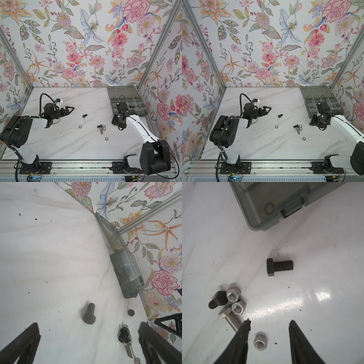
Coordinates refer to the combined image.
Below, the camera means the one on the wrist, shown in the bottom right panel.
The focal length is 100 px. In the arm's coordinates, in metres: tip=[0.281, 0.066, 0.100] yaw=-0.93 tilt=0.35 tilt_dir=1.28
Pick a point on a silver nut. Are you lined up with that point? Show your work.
Silver nut: pixel (260, 342)
Where the gripper would land: (278, 289)
Gap right in the image ≈ -0.032 m
Gap up in the image ≈ -0.105 m
Image right, in the arm's axes = (cos(yaw), sin(yaw)) = (cos(-0.93), sin(-0.93)) = (0.598, -0.802)
Image up, in the arm's axes = (-sin(yaw), cos(yaw)) = (0.802, 0.598)
Move = gap right × image right + gap up × image up = -0.032 × (0.598, -0.802) + (-0.105) × (0.802, 0.598) = (-0.103, -0.037) m
Target = tip + move = (0.281, 0.066) + (-0.103, -0.037) = (0.178, 0.029) m
Distance to move = √((-0.103)² + (-0.037)²) = 0.109 m
Lined up (within 0.02 m)? 0.109 ≥ 0.02, so no
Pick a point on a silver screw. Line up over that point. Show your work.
Silver screw: pixel (231, 320)
Where the gripper would land: (278, 289)
Gap right in the image ≈ -0.086 m
Gap up in the image ≈ -0.060 m
Image right, in the arm's axes = (cos(yaw), sin(yaw)) = (cos(-0.93), sin(-0.93)) = (0.598, -0.802)
Image up, in the arm's axes = (-sin(yaw), cos(yaw)) = (0.802, 0.598)
Move = gap right × image right + gap up × image up = -0.086 × (0.598, -0.802) + (-0.060) × (0.802, 0.598) = (-0.100, 0.033) m
Target = tip + move = (0.281, 0.066) + (-0.100, 0.033) = (0.181, 0.099) m
Distance to move = √((-0.100)² + 0.033²) = 0.105 m
Lined up already (within 0.02 m)? 0.105 ≥ 0.02, so no
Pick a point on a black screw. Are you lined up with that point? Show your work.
Black screw: pixel (217, 299)
Where the gripper would land: (278, 289)
Gap right in the image ≈ -0.103 m
Gap up in the image ≈ -0.017 m
Image right, in the arm's axes = (cos(yaw), sin(yaw)) = (cos(-0.93), sin(-0.93)) = (0.598, -0.802)
Image up, in the arm's axes = (-sin(yaw), cos(yaw)) = (0.802, 0.598)
Move = gap right × image right + gap up × image up = -0.103 × (0.598, -0.802) + (-0.017) × (0.802, 0.598) = (-0.075, 0.072) m
Target = tip + move = (0.281, 0.066) + (-0.075, 0.072) = (0.206, 0.138) m
Distance to move = √((-0.075)² + 0.072²) = 0.104 m
Lined up (within 0.02 m)? 0.104 ≥ 0.02, so no
